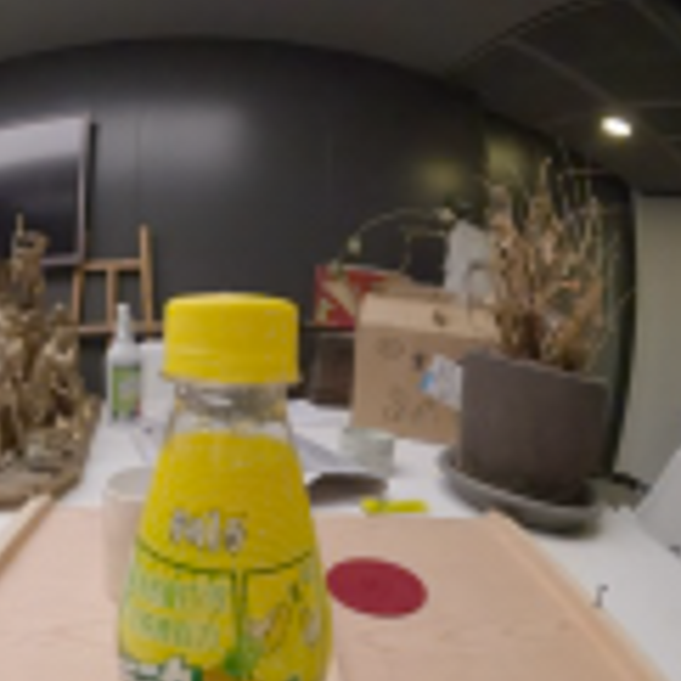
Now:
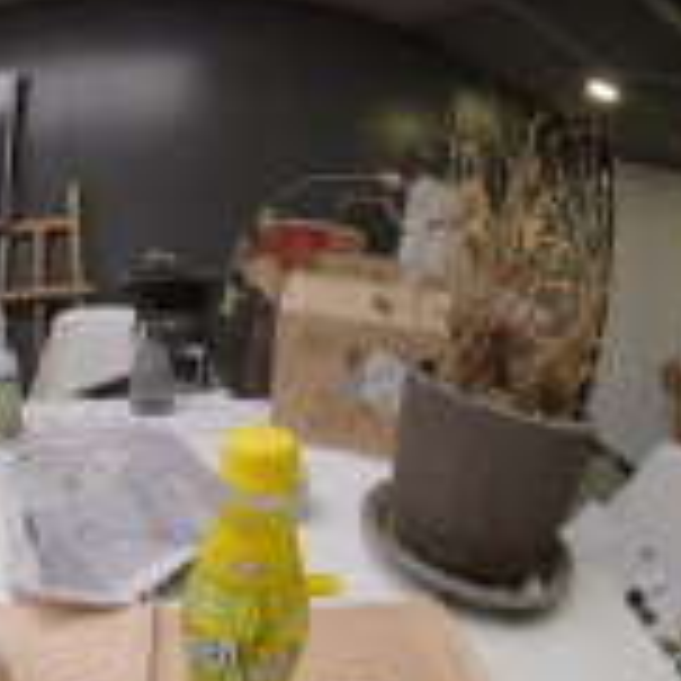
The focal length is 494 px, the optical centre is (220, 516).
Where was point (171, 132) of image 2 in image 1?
[231, 182]
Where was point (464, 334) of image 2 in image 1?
[504, 320]
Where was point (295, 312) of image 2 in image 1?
[371, 324]
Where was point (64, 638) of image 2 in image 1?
hidden
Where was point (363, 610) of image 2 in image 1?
[447, 521]
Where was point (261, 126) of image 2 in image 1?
[313, 177]
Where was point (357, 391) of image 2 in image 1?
[422, 388]
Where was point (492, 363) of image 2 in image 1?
[526, 343]
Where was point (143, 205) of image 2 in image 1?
[207, 250]
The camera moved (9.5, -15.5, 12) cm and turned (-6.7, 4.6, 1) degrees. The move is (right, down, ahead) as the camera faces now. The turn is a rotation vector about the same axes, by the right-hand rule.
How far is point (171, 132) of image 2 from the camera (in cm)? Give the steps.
In image 1: (231, 182)
Lens distortion: too large to triangulate
Depth: about 181.0 cm
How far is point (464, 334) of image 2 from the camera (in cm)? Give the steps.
In image 1: (504, 320)
Lens distortion: too large to triangulate
Depth: about 42.1 cm
